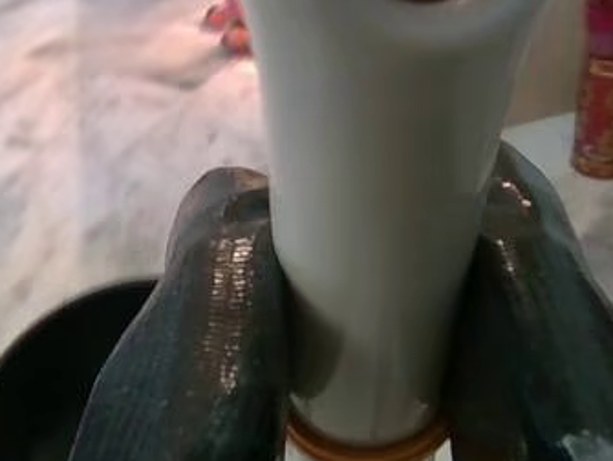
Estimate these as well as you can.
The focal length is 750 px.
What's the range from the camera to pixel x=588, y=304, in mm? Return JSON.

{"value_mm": 68}

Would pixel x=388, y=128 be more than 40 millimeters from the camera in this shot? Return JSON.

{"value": true}

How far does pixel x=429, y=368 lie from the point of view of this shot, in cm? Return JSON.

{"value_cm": 8.0}

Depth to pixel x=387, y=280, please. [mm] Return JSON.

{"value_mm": 72}

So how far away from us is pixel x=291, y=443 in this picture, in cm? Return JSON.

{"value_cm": 9.0}

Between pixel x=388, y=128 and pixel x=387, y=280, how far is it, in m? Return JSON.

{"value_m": 0.018}

